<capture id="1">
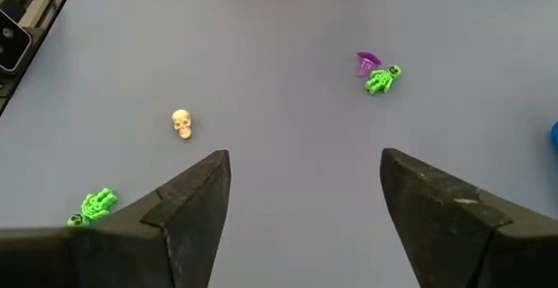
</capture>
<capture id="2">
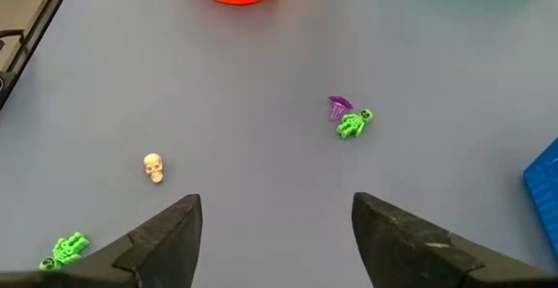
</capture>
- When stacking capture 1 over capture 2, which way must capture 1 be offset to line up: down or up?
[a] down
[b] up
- a
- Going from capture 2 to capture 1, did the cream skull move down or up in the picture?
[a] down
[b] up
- b
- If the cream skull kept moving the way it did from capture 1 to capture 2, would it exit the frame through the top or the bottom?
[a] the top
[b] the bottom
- b
